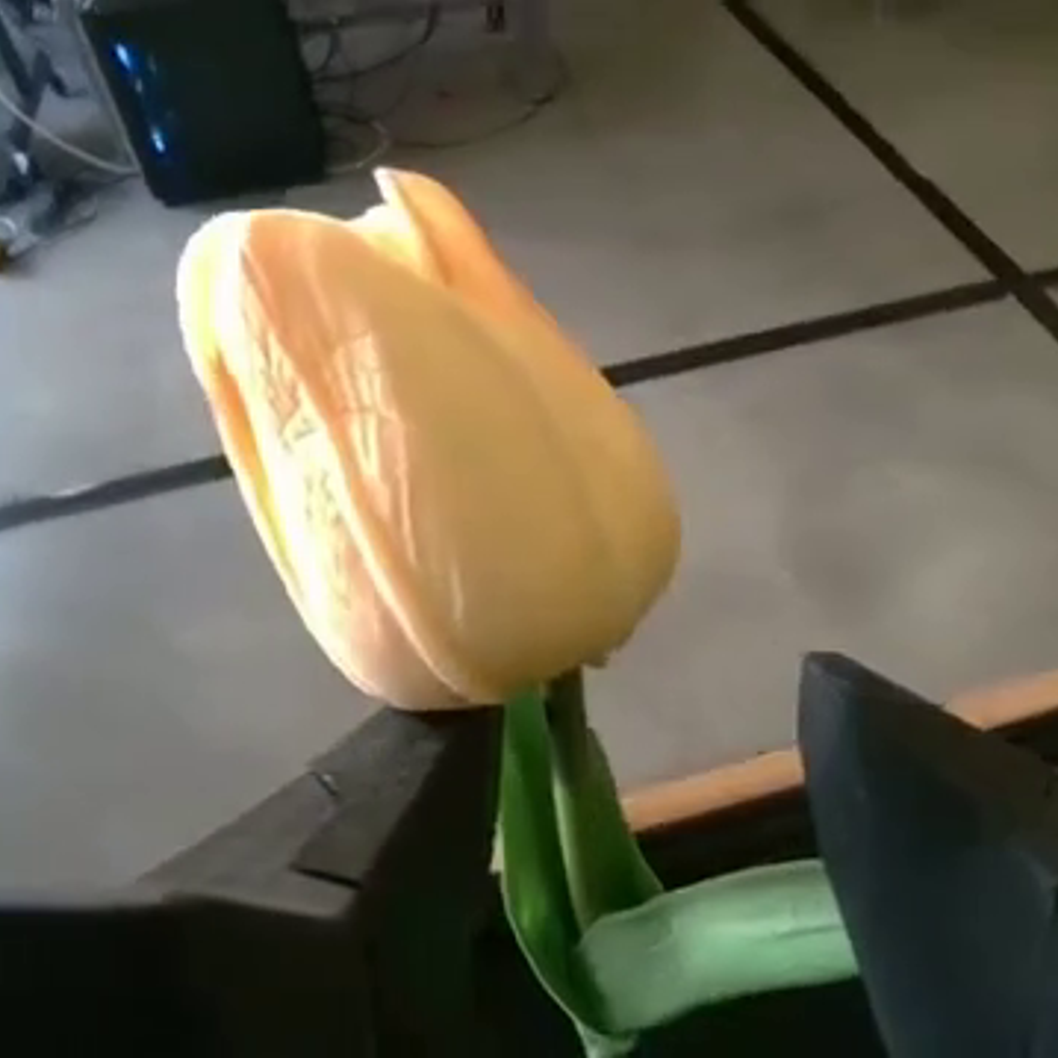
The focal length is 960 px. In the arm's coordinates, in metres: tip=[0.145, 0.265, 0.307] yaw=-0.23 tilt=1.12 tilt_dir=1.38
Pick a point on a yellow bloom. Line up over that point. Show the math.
Yellow bloom: at (428, 440)
Where the gripper would land: (663, 702)
Offset right in the image ~ -0.021 m
Offset up in the image ~ 0.010 m
Image right, in the arm's axes = (cos(yaw), sin(yaw)) = (cos(-0.23), sin(-0.23)) = (0.974, -0.228)
Image up, in the arm's axes = (-sin(yaw), cos(yaw)) = (0.228, 0.974)
Move = offset right * image right + offset up * image up = -0.021 * (0.974, -0.228) + 0.010 * (0.228, 0.974) = (-0.018, 0.015) m
Goal = tip + move = (0.145, 0.265) + (-0.018, 0.015) = (0.127, 0.280) m
Distance to move = sqrt((-0.018)**2 + 0.015**2) = 0.023 m
Already lined up (within 0.02 m)? 0.023 >= 0.02, so no
